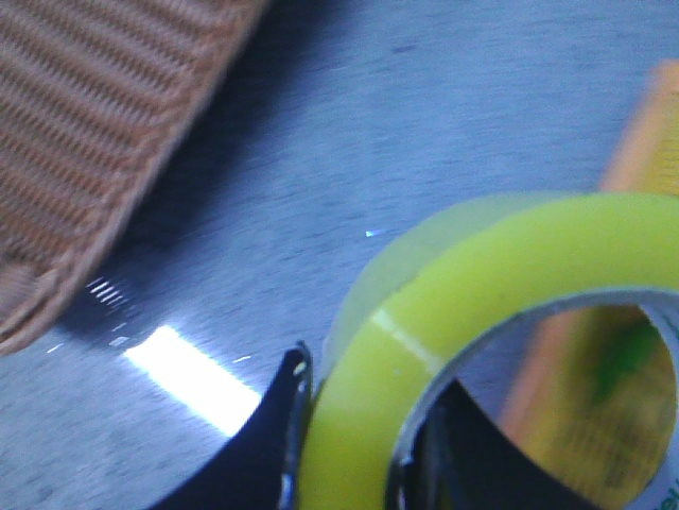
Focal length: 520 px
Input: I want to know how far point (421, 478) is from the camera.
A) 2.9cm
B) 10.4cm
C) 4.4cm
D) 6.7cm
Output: D
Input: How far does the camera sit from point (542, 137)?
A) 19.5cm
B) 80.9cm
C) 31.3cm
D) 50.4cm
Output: C
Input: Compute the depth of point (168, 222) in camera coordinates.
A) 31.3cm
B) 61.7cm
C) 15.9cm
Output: A
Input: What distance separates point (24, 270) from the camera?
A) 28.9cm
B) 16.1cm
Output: A
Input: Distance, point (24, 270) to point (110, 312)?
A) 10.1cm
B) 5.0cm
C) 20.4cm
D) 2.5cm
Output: B
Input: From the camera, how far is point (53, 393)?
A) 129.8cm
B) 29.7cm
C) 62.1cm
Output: B
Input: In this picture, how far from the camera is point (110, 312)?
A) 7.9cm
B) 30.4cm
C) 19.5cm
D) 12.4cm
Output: B
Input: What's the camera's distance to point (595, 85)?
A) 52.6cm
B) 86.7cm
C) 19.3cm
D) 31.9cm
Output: D
